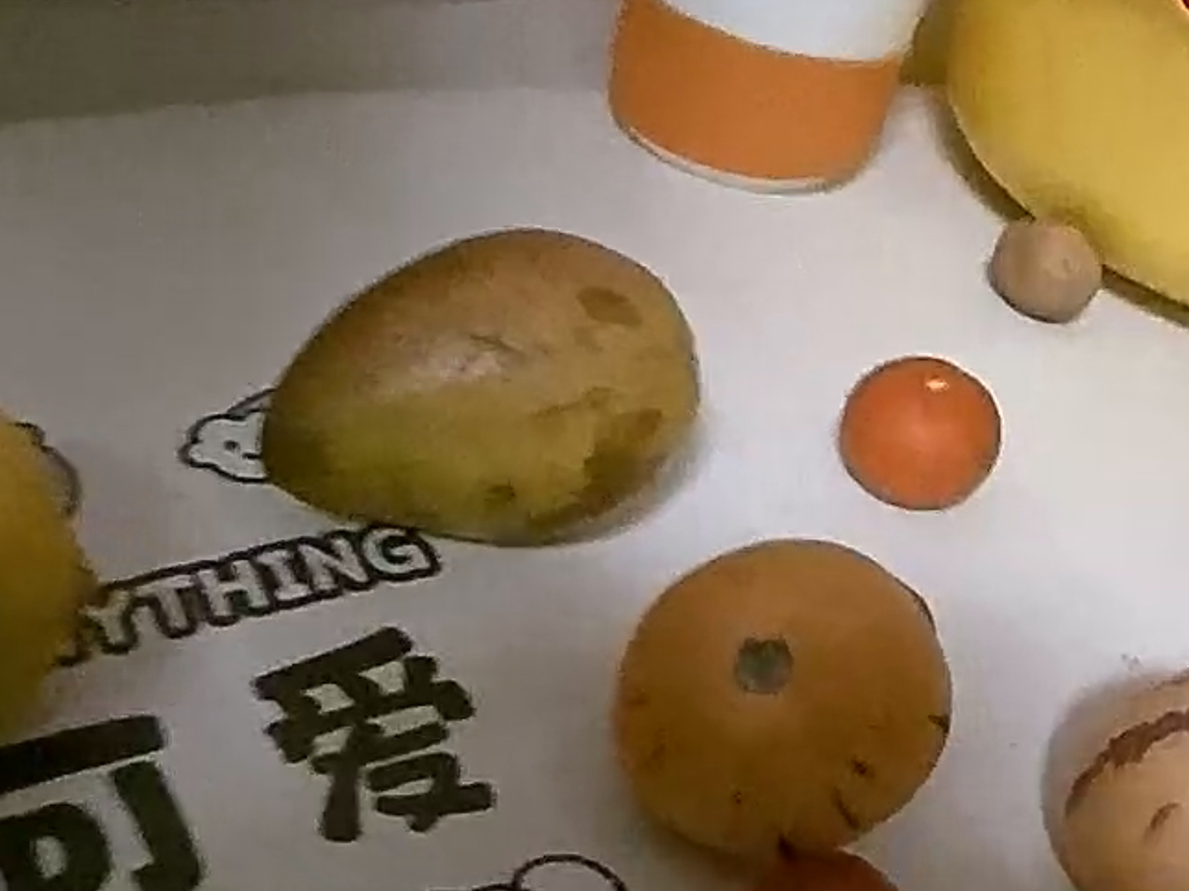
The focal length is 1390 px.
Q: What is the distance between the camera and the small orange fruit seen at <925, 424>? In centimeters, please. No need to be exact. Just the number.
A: 27
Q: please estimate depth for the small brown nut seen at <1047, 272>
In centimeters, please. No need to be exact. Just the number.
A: 35
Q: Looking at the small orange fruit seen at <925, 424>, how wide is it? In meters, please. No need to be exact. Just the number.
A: 0.03
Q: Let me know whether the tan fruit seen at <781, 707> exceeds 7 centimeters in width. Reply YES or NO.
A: NO
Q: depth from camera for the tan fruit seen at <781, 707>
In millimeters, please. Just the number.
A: 187
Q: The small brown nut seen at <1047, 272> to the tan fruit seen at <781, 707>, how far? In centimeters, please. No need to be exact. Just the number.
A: 20
